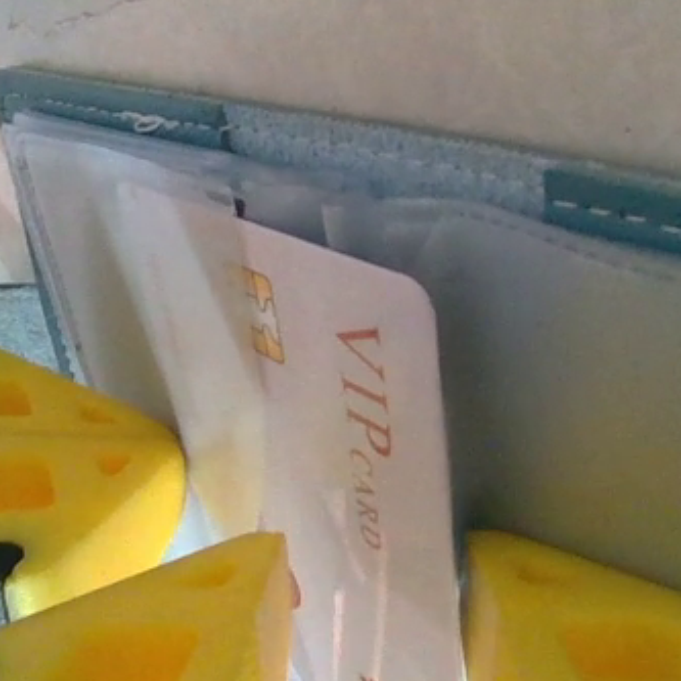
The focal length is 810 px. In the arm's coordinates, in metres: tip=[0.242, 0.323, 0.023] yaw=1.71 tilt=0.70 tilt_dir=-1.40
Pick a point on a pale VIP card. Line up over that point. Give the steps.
Pale VIP card: pixel (344, 344)
Where the gripper would land: (398, 549)
Error right in the picture ~ -0.009 m
Error up in the picture ~ 0.025 m
Picture right, in the arm's axes = (cos(yaw), sin(yaw)) = (cos(1.71), sin(1.71)) = (-0.139, 0.990)
Picture up, in the arm's axes = (-sin(yaw), cos(yaw)) = (-0.990, -0.139)
Move = error right * picture right + error up * picture up = -0.009 * (-0.139, 0.990) + 0.025 * (-0.990, -0.139) = (-0.023, -0.012) m
New position = tip + move = (0.242, 0.323) + (-0.023, -0.012) = (0.219, 0.311) m
Distance to move = sqrt((-0.023)**2 + (-0.012)**2) = 0.026 m
Already lined up (within 0.02 m)? 0.026 >= 0.02, so no
